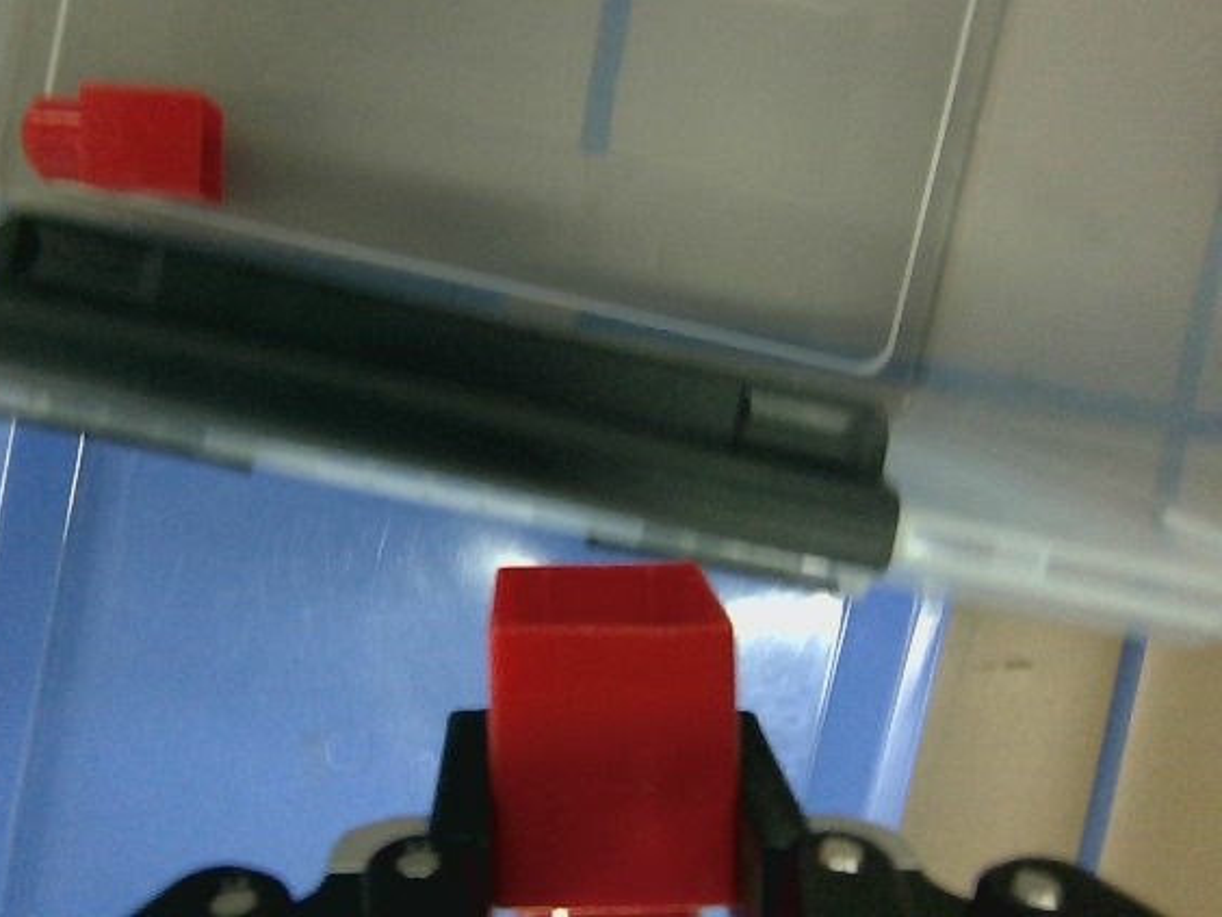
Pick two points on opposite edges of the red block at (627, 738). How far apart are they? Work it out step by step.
Actual size ≈ 3.2 cm
Edges: (490, 738), (737, 738)
Size in the image = 737 − 490 = 247 px
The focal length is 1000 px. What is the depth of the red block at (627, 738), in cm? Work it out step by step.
Distance = focal length × actual size / size in the image = 1000 × 3.2 / 247 = 13.0 cm
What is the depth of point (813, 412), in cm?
20.2
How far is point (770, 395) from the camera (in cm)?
20.2
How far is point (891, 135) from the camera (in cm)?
35.9
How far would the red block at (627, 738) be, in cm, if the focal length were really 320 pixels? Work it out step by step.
Distance = focal length × actual size / size in the image = 320 × 3.2 / 247 = 4.1 cm
